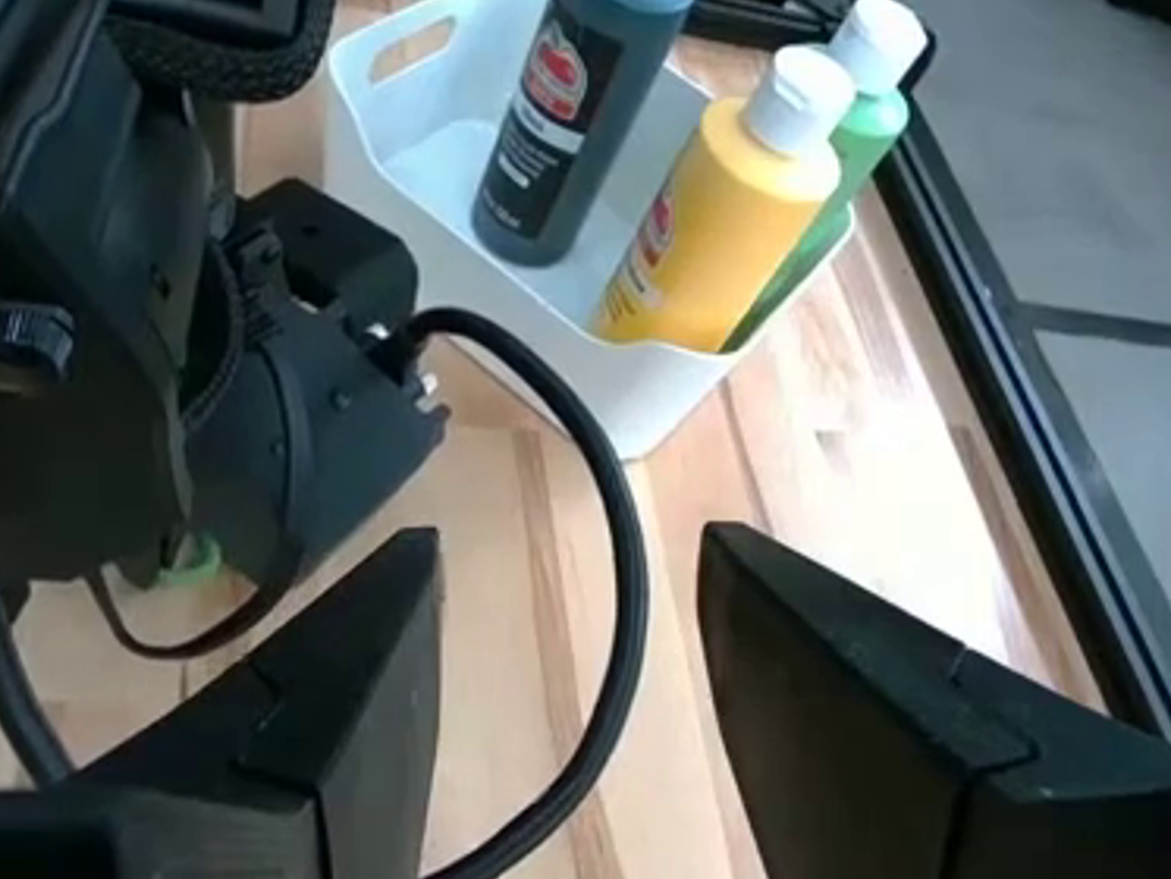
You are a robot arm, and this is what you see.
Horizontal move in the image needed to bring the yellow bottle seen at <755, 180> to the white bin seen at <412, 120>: left.
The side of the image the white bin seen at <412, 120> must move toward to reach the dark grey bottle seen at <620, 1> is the right.
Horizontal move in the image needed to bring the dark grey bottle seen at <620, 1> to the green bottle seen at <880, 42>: right.
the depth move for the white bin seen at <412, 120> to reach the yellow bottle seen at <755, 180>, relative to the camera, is closer
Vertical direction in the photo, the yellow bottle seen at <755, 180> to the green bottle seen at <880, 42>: up.
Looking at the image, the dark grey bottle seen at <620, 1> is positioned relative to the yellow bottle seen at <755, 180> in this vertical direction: up.
